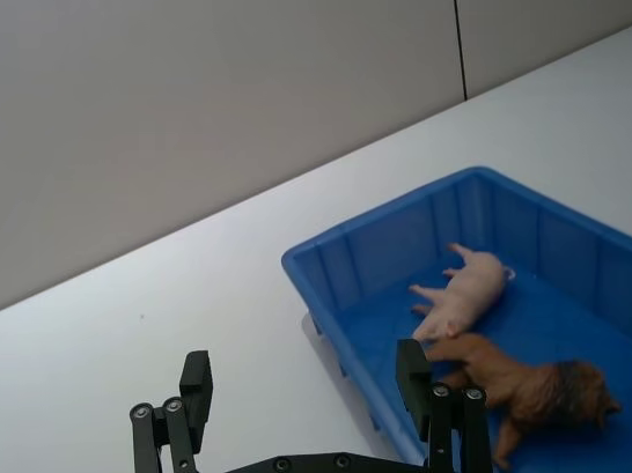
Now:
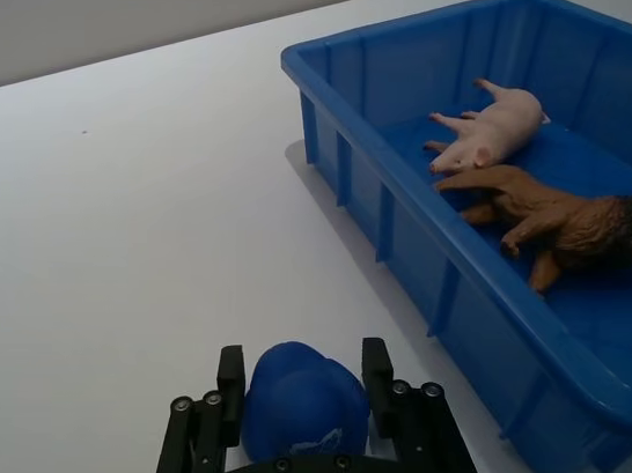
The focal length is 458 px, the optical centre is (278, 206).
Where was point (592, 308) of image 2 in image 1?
[553, 468]
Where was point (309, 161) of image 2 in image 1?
[319, 332]
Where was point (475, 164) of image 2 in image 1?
[447, 334]
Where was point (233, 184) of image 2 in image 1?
[259, 359]
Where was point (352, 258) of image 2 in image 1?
[356, 426]
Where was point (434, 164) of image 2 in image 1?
[415, 335]
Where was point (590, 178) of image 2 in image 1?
[555, 328]
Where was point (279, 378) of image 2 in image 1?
out of view
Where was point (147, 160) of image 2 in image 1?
[191, 340]
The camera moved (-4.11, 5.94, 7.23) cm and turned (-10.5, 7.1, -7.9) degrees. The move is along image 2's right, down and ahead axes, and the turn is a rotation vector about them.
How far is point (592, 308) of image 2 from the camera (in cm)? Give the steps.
Match in image 1: (553, 468)
Lens distortion: small
With the camera's turn undone = (553, 468) rotated by (10.5, -7.1, 7.9) degrees = (435, 381)
Disparity in x = 435 − 592 = -157 px
Pixels from centre = 435 − 278 = 157 px
Depth = (focal length × move right − pixels from centre × move ahead) / disparity = (458 × (-4.11) − 157 × 7.23) / (-157) = (-1882.38 − 1135.11) / (-157) = -3017.49 / (-157) = 19.2 cm
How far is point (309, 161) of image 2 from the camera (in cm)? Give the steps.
Match in image 1: (319, 332)
Lens distortion: small
With the camera's turn undone = (319, 332) rotated by (10.5, -7.1, 7.9) degrees = (250, 246)
Disparity in y = 246 − 161 = 85 px
Pixels from centre = 246 − 206 = 40 px
Depth = (focal length × move down − pixels from centre × move ahead) / disparity = (458 × 5.94 − 40 × 7.23) / 85 = (2720.52 − 289.2) / 85 = 2431.32 / 85 = 28.6 cm
